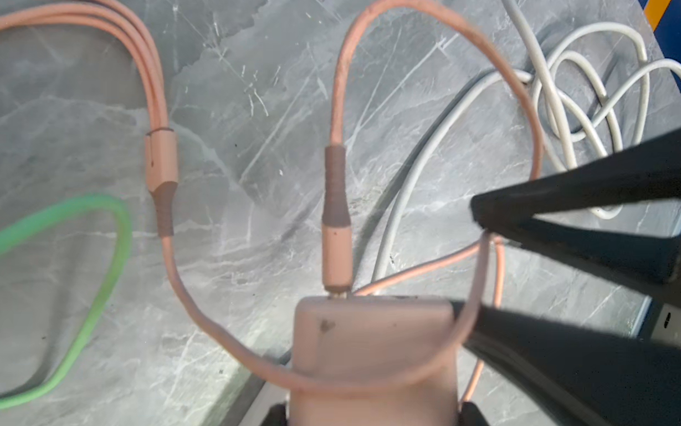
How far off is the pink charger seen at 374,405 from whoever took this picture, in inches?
Its depth is about 3.4 inches.

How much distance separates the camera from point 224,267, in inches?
I'd say 7.3 inches.

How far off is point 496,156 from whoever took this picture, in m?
I'd estimate 0.253 metres.

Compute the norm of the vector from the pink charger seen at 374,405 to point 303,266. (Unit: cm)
11.8 centimetres

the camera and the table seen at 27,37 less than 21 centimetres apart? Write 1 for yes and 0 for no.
1

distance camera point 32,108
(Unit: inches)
Somewhere near 6.2 inches.

